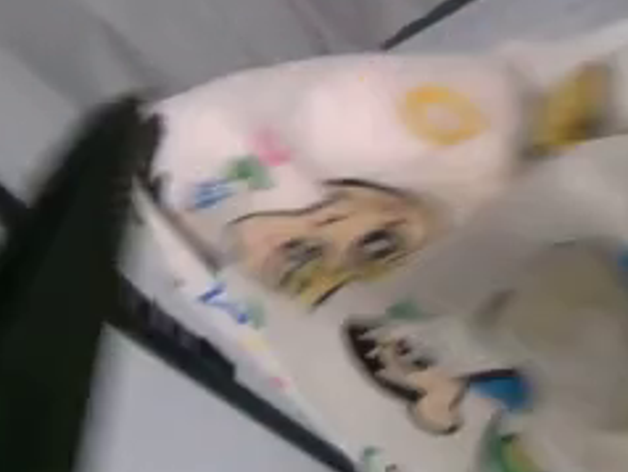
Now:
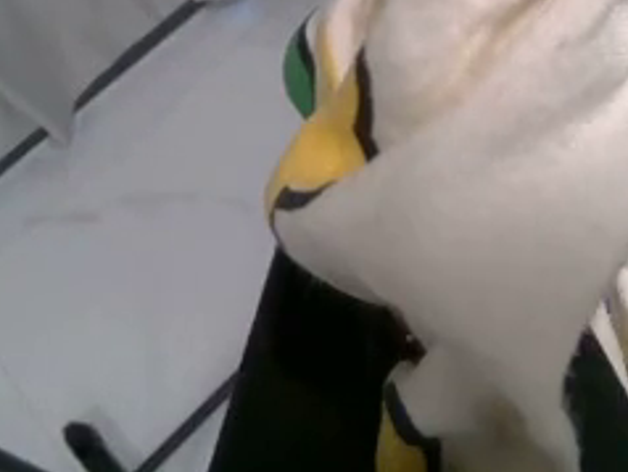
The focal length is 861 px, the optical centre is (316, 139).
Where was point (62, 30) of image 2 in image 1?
out of view
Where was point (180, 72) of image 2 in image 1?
[493, 35]
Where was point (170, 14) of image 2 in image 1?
out of view
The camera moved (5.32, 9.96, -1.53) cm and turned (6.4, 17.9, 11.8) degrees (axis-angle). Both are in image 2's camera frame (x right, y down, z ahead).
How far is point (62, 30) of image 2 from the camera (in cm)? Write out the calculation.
Same point in image 1: out of view, so can't triangulate
Depth ~ 150.6 cm
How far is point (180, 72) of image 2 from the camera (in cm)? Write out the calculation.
Same point in image 1: (493, 35)
Lens distortion: small
Without the rotation = (493, 35) rotated by (-6.4, -17.9, -11.8) degrees = (208, 127)
Shift in y = 127 - 72 = 55 px
Pixels from centre = 127 - 139 = -12 px
Depth = (focal length * move down - pixels from centre * move ahead) / shift = (861 * 9.96 - (-12) * (-1.53)) / 55 = (8575.56 - 18.36) / 55 = 8557.2 / 55 = 155.6 cm
